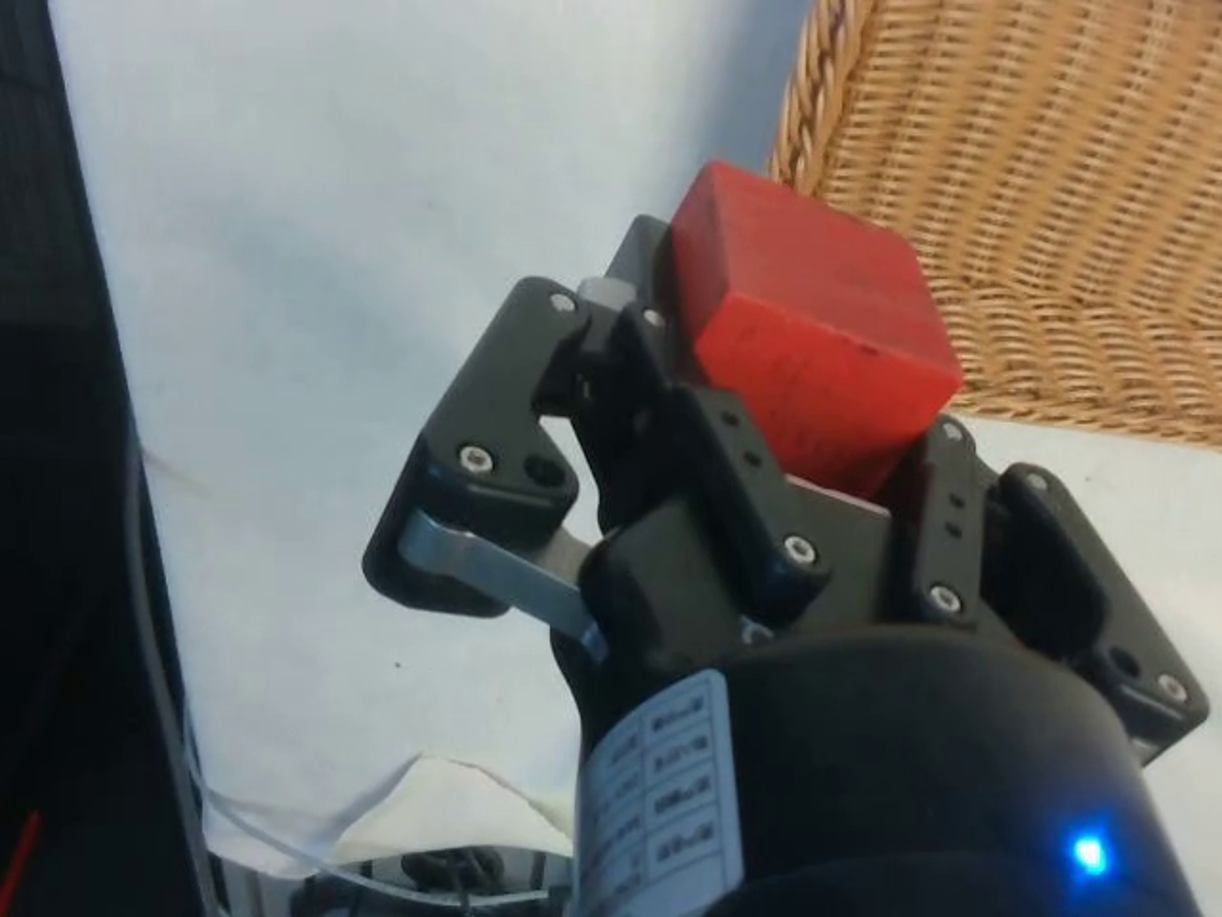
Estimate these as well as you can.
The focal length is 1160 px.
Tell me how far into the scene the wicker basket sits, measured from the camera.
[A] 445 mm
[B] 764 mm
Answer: A
